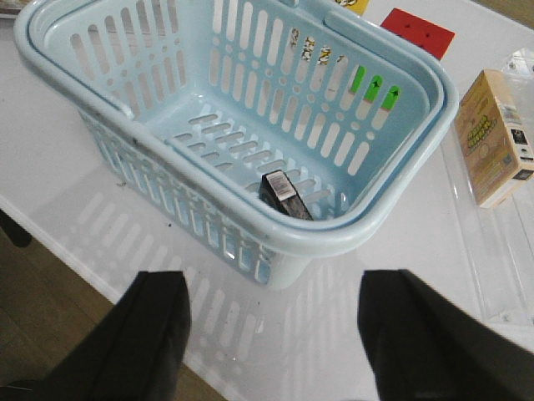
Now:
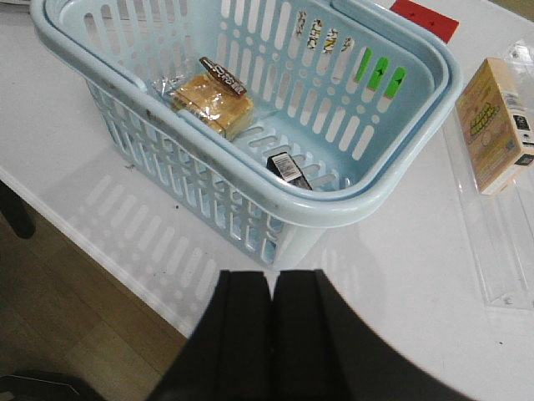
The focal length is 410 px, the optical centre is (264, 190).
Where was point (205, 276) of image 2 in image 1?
[198, 298]
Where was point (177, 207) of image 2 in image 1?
[170, 225]
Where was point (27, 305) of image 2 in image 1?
[24, 314]
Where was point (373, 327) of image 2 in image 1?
hidden
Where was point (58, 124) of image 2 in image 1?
[50, 141]
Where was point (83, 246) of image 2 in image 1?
[74, 268]
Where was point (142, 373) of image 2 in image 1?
hidden
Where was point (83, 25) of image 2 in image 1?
[70, 46]
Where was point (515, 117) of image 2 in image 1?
[512, 131]
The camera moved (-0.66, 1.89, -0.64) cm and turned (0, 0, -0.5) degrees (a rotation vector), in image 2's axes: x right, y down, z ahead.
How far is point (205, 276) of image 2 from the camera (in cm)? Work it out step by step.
In image 1: (198, 298)
Lens distortion: small
Corrected for the turn = (198, 298) rotated by (0, 0, 0.5) degrees = (197, 297)
Shift in y = 297 − 276 = 21 px
Pixels from centre = 297 − 190 = 107 px
Depth = (focal length × move down − pixels from centre × move ahead) ÷ shift = (410 × 1.89 − 107 × (-0.64)) ÷ 21 = (774.9 − (-68.48)) ÷ 21 = 843.38 ÷ 21 = 40.2 cm
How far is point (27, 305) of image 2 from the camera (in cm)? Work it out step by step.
In image 1: (24, 314)
Lens distortion: small
Corrected for the turn = (24, 314) rotated by (0, 0, 0.5) degrees = (23, 312)
Shift in y = 312 − 305 = 7 px, too small to triangulate
Depth ≈ 111.7 cm
